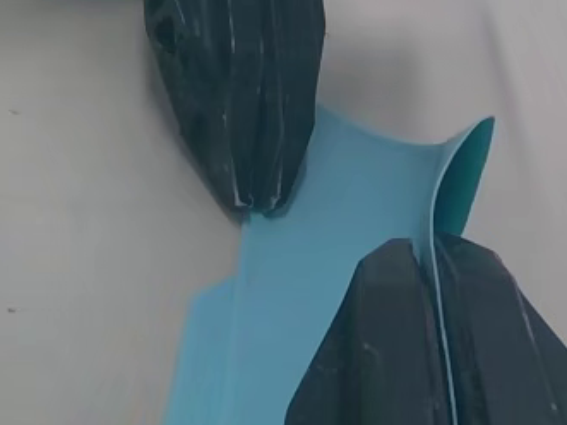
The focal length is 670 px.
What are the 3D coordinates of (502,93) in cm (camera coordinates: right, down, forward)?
(7.1, -3.9, 21.0)

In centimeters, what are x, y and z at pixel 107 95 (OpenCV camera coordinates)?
(-3.8, -2.6, 15.2)

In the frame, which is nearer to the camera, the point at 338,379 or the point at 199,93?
the point at 338,379

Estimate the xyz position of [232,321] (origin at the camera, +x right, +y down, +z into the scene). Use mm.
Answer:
(-9, 19, 119)

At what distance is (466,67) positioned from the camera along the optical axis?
21.2 cm

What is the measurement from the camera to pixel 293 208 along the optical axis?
136 millimetres

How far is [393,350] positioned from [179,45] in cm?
8.4

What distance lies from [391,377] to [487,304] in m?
0.015

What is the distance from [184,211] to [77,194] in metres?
0.020

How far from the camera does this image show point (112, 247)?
0.131 m

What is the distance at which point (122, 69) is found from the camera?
0.518 feet

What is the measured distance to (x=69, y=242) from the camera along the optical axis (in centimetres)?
12.9

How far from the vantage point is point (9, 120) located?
142 millimetres

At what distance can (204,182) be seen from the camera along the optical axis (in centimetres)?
14.3

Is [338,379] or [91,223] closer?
[338,379]

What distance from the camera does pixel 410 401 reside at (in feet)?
0.207

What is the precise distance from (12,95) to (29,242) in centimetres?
3.7

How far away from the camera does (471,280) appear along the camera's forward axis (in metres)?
0.076
